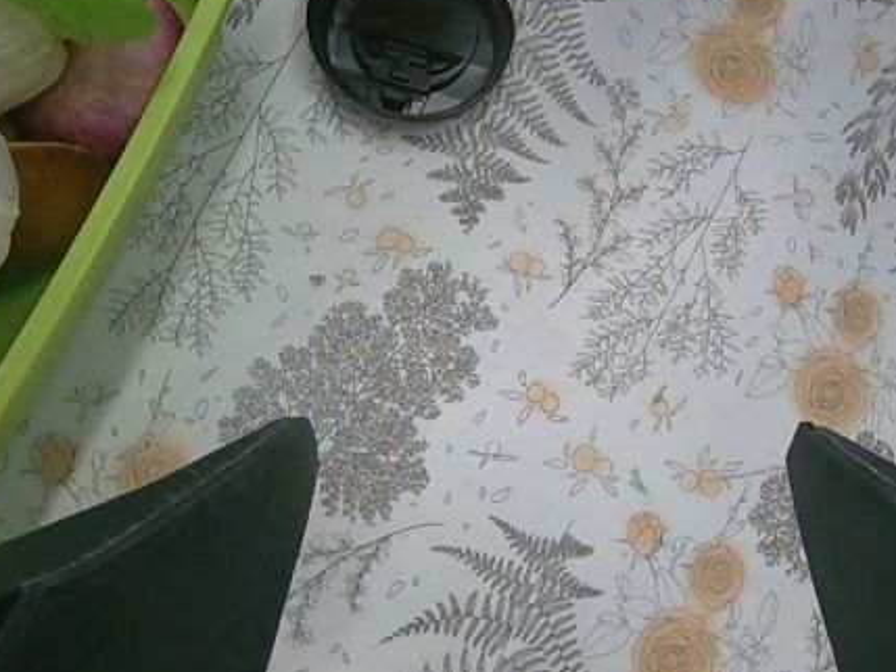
Q1. If the gripper wants to steer clear of the black lid, which way should it move laterally?
A: left
B: right
A1. B

Q2. Would the gripper's fingertips pass the black lid on a forward move of 0.15 meters?
A: Yes
B: No
A2. B

